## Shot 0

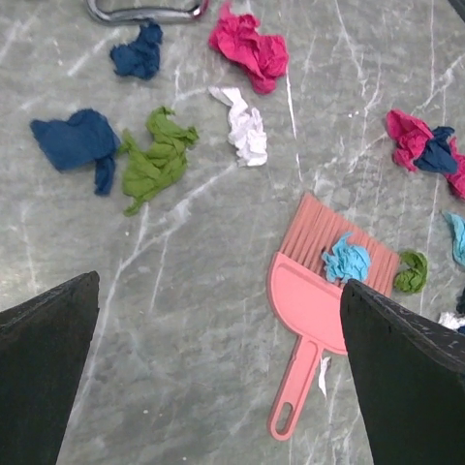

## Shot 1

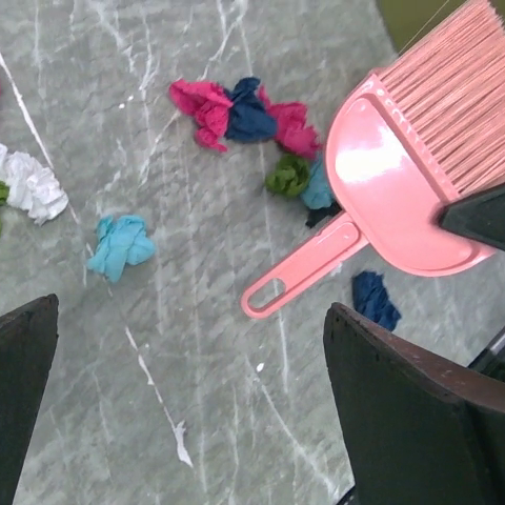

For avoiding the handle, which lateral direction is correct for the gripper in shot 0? Left.
